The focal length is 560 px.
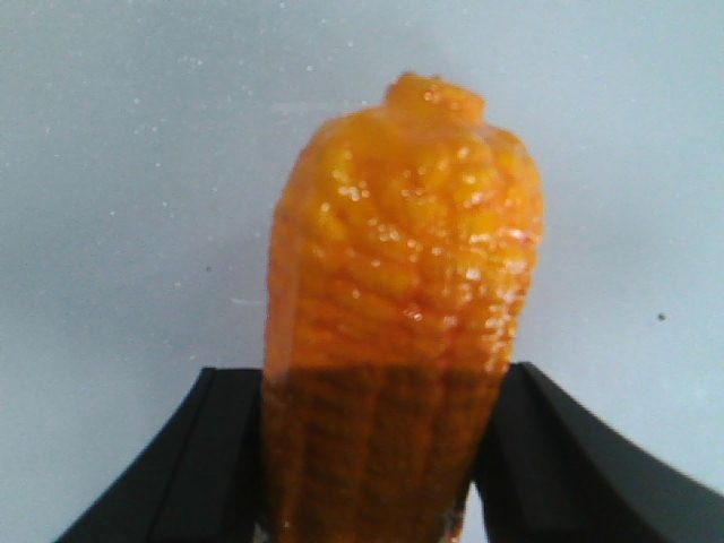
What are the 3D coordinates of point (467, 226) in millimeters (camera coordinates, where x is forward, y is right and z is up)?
(75, 15, 4)

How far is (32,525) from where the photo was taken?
0.137m

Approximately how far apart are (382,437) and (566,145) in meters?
0.074

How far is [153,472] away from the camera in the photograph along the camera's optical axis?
0.079 m

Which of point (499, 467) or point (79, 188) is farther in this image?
point (79, 188)

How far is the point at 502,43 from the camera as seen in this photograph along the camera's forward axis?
114 millimetres

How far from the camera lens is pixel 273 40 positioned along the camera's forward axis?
11.4cm

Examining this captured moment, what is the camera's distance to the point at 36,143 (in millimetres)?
118

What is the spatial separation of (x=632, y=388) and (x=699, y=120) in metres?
0.061

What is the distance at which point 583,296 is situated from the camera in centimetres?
12.6

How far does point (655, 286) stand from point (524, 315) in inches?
1.17

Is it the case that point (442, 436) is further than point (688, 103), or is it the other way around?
point (688, 103)

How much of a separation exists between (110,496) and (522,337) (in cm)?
8.9

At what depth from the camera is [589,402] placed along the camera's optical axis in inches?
5.18

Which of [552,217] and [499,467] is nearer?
[499,467]

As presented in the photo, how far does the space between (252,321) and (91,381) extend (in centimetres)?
4.0

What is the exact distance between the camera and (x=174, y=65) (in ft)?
0.378

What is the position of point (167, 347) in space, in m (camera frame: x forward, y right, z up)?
(0.128, -0.043, -0.020)

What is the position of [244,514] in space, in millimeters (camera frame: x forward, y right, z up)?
(86, -17, -39)

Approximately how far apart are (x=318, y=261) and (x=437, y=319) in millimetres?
18

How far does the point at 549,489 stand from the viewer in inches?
3.19
